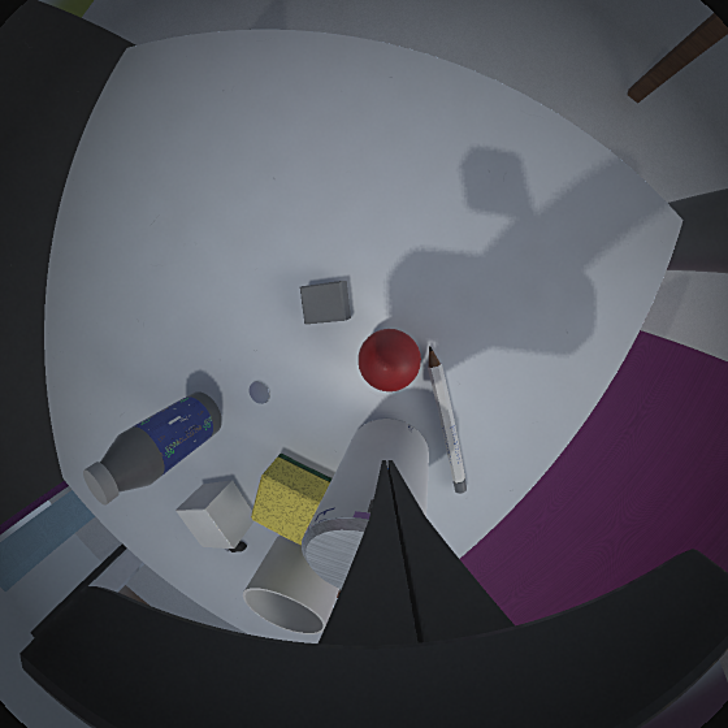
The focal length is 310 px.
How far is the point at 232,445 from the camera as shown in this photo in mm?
287

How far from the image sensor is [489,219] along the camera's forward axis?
18.9cm

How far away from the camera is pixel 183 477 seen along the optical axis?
1.061 ft

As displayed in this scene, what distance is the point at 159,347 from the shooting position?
27.7 centimetres

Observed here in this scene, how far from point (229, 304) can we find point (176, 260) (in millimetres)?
80

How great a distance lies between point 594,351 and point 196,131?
0.404 m

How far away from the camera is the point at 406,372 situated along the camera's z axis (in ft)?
0.627

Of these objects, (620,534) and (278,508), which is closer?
(278,508)

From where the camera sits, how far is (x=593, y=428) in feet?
1.909

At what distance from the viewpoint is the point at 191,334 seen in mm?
263

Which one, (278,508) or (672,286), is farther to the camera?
(672,286)

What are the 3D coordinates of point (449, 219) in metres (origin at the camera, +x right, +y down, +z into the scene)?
(0.060, -0.102, 0.195)

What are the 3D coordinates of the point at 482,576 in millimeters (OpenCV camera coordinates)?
(318, 569, 647)

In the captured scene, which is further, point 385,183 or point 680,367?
point 680,367

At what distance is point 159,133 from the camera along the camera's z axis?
0.701 ft

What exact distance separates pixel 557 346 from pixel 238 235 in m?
0.269

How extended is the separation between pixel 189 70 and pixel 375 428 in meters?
0.421
